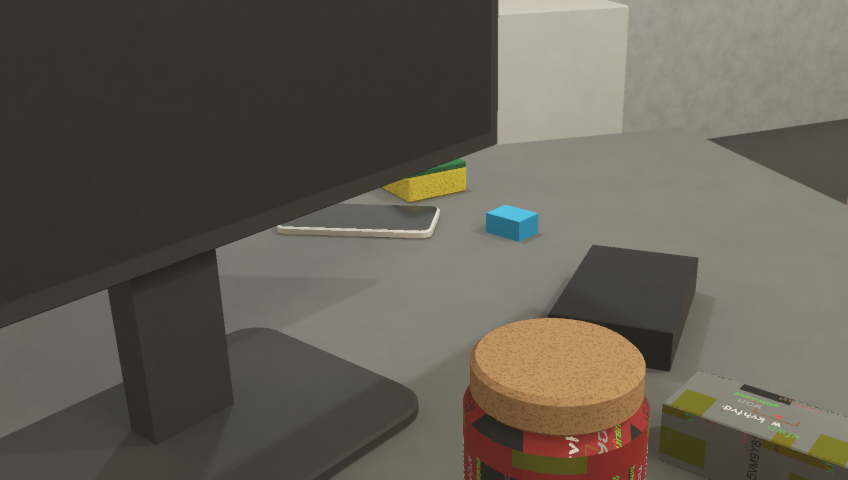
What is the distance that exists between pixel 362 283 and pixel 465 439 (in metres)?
0.409

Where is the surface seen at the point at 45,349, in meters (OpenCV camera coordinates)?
(-0.269, 0.078, 0.638)

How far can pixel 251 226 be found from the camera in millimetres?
512

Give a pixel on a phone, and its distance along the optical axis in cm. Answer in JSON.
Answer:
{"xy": [366, 221], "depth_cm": 84.2}

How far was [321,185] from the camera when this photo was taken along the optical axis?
1.794 ft

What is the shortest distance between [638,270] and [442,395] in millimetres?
194

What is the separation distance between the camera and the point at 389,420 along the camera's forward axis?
20.65 inches

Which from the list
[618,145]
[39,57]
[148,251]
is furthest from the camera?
[618,145]

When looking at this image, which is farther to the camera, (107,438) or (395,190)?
(395,190)

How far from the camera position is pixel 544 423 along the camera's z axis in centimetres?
29.8

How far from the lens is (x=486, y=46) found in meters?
0.642

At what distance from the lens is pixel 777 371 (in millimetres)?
585

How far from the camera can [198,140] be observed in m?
0.471

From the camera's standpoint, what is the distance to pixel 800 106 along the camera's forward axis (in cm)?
423.7

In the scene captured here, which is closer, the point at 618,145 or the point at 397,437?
the point at 397,437

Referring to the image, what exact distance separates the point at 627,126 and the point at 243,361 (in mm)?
3512

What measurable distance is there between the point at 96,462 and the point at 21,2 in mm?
249

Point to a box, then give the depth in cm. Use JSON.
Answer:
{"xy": [633, 298], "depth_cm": 62.4}

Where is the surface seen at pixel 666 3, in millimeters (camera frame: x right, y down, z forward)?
(1019, -994, 3775)
